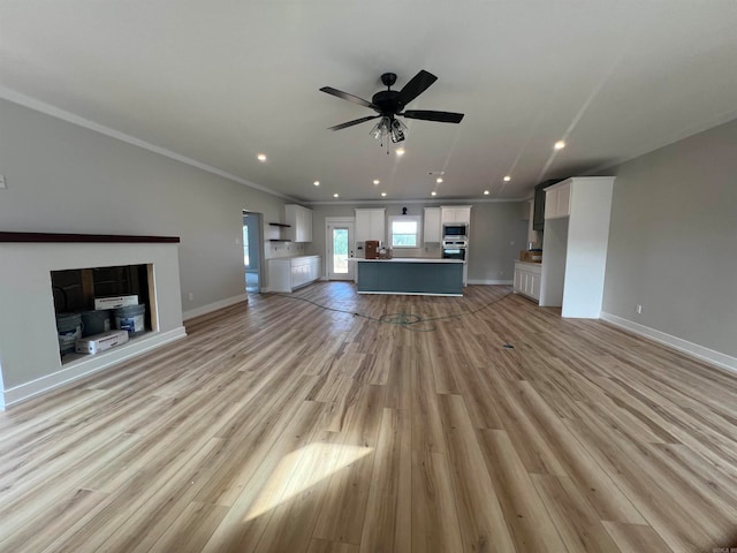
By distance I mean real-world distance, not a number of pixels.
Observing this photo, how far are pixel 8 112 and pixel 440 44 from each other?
3857 millimetres

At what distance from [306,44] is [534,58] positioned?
5.44 ft

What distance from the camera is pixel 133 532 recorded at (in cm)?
124

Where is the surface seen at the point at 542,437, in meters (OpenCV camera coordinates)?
(1.17, 1.08, 1.85)

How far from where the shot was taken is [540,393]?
2.39 meters

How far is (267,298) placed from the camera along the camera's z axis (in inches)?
254

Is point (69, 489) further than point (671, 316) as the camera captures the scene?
No

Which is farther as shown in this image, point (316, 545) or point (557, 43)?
point (557, 43)

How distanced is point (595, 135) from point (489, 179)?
8.04 ft

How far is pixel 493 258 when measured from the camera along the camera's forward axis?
841cm

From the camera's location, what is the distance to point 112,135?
3.39 meters

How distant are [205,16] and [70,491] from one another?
9.10ft

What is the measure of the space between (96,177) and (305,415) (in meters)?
3.71

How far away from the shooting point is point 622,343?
3611 mm

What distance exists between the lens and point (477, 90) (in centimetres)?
249

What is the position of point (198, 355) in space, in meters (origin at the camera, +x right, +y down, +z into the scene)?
(-1.95, 0.91, 3.18)

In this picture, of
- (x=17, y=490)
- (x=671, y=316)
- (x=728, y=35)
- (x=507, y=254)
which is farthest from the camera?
(x=507, y=254)

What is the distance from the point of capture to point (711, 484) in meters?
1.50

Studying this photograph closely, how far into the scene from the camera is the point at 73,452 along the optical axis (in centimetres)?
172

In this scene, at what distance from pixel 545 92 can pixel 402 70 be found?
53.5 inches

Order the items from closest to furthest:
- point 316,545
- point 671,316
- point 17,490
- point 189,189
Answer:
point 316,545 → point 17,490 → point 671,316 → point 189,189

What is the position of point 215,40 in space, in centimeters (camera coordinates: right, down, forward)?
(-104, -160, 188)
